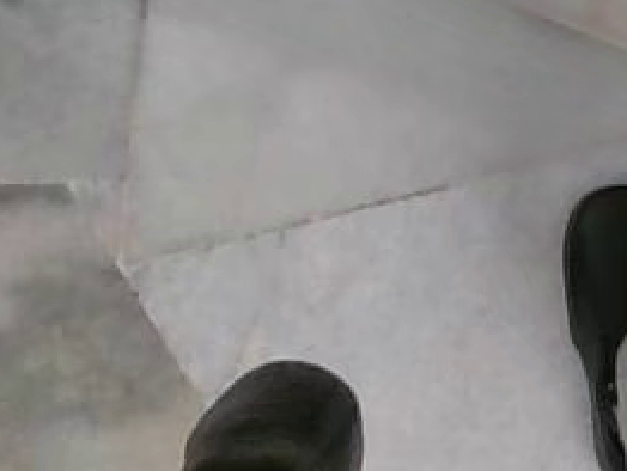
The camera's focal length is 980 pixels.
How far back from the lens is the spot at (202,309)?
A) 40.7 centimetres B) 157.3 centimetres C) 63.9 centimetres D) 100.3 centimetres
C
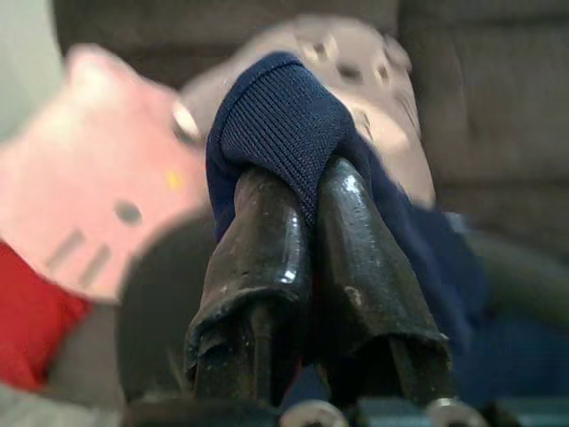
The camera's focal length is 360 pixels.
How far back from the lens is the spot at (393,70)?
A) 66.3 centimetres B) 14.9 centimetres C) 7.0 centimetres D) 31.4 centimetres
A
